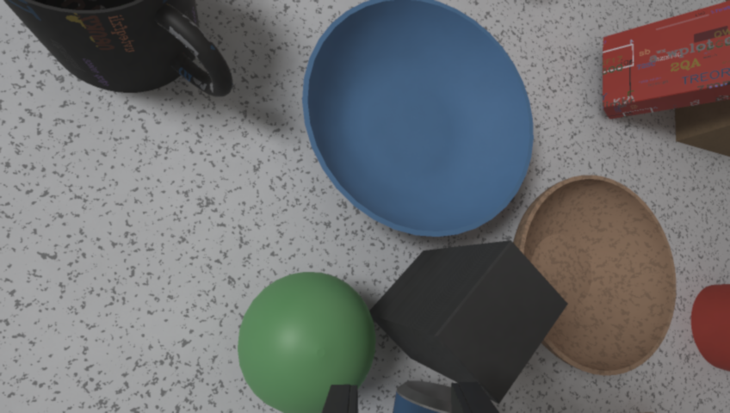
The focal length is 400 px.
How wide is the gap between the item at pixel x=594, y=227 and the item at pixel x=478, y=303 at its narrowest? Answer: Around 0.02 meters.
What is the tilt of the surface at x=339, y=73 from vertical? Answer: Around 51°.
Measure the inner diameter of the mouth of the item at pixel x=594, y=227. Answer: Around 0.12 meters.
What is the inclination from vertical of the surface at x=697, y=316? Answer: Around 5°.
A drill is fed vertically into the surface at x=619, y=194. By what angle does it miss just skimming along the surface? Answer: Around 12°.
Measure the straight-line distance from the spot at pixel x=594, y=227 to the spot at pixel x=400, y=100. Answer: Around 0.17 meters.
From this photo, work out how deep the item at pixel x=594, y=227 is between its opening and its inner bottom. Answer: Around 0.03 meters.
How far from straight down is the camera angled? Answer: Around 19°.
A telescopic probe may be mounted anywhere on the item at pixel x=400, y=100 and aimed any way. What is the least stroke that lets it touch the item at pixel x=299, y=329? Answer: Around 0.04 meters.
